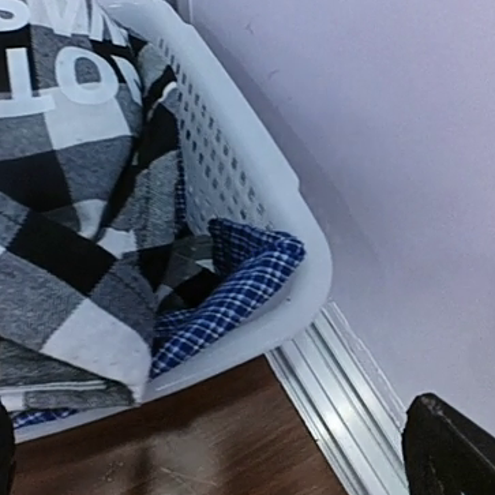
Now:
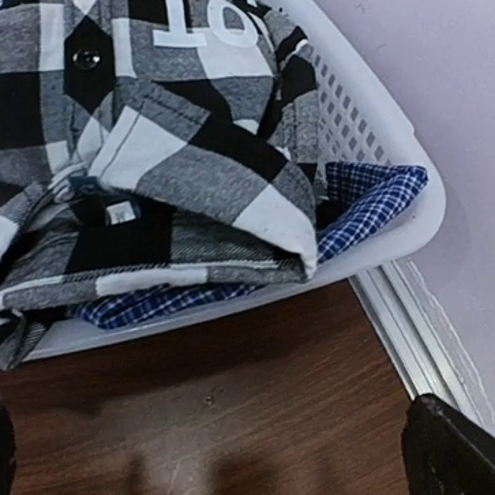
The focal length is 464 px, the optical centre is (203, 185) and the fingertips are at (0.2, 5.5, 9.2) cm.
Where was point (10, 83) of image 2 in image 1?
out of view
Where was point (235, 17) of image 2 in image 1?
[90, 67]
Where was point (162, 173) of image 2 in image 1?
out of view
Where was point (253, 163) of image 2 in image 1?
[68, 274]
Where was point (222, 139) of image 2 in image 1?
[38, 244]
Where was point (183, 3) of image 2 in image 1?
[28, 62]
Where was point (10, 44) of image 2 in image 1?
out of view
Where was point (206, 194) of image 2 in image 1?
[12, 318]
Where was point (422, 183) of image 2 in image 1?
[296, 260]
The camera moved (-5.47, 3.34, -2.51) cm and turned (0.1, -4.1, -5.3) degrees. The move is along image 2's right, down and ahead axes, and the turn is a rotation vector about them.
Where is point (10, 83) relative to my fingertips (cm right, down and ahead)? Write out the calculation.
In image 1: out of view, so can't triangulate
Depth ~ 19.7 cm
Right of the camera ~ -8.9 cm
Down from the camera ~ -4.7 cm
Offset = (right, down, depth) - fingertips = (-8.9, -4.7, 19.7) - (0.2, 5.5, 9.2) = (-9.1, -10.2, 10.5) cm
Between the fingers? no
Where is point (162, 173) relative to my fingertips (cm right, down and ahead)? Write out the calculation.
In image 1: out of view, so can't triangulate
Depth ~ 16.5 cm
Right of the camera = (x - centre x) * depth / focal length = (162 - 203) * 16.5 / 464 = -1.5 cm
Down from the camera = (y - centre y) * depth / focal length = (173 - 185) * 16.5 / 464 = -0.4 cm
Offset = (right, down, depth) - fingertips = (-1.5, -0.4, 16.5) - (0.2, 5.5, 9.2) = (-1.7, -5.9, 7.3) cm
Between the fingers? no
